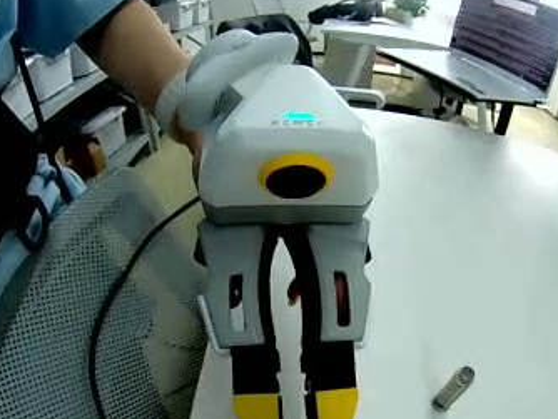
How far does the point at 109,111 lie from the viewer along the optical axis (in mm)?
1829

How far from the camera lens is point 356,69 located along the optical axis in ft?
6.819

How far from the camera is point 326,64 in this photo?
7.463 feet

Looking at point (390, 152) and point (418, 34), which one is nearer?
point (390, 152)

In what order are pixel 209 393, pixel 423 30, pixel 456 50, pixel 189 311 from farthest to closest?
pixel 423 30, pixel 456 50, pixel 189 311, pixel 209 393

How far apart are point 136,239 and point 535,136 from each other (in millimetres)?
3525

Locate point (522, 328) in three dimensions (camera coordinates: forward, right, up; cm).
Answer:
(28.9, 25.2, -10.7)

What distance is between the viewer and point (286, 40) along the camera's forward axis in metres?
0.138

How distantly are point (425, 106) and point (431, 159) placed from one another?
102.68 inches

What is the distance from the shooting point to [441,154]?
56.9 cm

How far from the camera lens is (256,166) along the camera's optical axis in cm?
12.6

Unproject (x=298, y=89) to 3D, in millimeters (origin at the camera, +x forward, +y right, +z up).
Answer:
(128, 7, 46)

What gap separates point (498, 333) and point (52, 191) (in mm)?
413

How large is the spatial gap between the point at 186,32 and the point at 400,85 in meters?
2.110

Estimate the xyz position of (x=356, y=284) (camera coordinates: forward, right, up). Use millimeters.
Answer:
(161, 37, -35)

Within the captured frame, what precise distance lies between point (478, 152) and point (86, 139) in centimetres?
168.8

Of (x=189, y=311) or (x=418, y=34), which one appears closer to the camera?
(x=189, y=311)

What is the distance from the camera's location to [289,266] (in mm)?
360

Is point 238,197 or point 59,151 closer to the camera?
point 238,197

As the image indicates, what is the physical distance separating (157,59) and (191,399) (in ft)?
0.954

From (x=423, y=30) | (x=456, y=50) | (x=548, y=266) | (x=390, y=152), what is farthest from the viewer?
(x=423, y=30)

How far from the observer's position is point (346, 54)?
2.091 metres

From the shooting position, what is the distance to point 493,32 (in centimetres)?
72.1
